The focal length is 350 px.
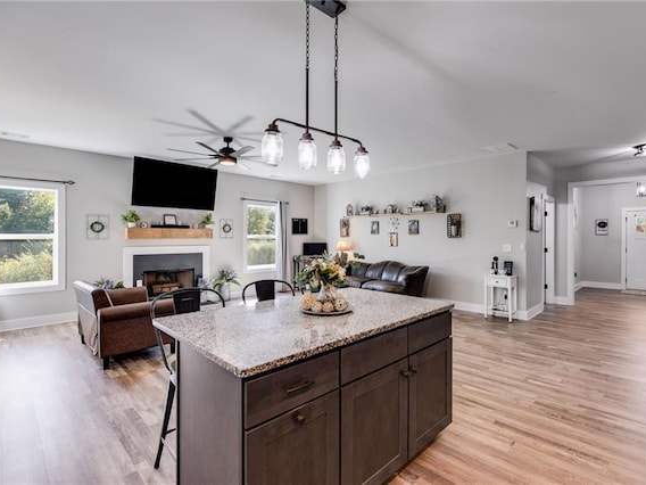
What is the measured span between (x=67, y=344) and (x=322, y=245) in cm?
549

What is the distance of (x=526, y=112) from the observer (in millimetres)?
3763

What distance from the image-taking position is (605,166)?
669cm

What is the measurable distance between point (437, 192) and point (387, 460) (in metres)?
5.55

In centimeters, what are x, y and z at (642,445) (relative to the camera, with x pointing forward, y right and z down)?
(228, 215, 137)

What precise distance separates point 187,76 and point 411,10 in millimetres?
1962

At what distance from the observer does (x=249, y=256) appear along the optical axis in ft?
26.7

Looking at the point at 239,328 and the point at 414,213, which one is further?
the point at 414,213

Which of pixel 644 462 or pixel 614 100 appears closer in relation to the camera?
pixel 644 462

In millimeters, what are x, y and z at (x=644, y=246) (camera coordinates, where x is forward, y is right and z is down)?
(8012, 7628, 99)

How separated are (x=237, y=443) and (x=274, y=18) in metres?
2.36

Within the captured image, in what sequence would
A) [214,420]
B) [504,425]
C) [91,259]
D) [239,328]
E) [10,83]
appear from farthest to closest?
[91,259] → [10,83] → [504,425] → [239,328] → [214,420]

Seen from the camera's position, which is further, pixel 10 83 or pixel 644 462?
pixel 10 83

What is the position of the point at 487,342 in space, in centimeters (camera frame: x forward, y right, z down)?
(448, 215, 130)

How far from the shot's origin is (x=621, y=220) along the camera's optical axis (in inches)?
328

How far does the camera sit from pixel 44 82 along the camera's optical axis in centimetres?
323

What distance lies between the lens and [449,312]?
2457mm

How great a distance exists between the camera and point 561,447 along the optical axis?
89.5 inches

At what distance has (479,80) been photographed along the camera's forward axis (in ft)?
9.89

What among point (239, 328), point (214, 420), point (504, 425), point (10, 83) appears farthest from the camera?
point (10, 83)

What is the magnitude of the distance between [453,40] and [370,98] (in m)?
1.13

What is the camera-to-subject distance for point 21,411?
2890 millimetres

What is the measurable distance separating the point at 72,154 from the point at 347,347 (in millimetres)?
6129
